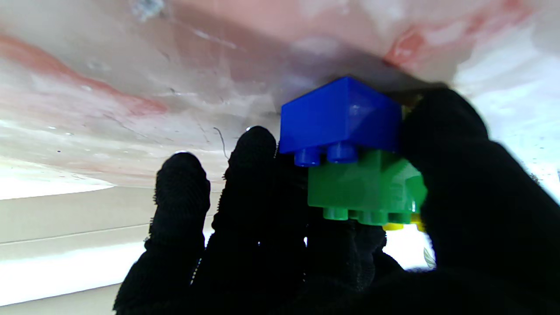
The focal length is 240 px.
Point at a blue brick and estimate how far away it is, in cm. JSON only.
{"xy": [341, 120], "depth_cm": 7.0}
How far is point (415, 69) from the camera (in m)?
0.07
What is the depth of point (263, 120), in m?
0.11
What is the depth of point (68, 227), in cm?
34.2
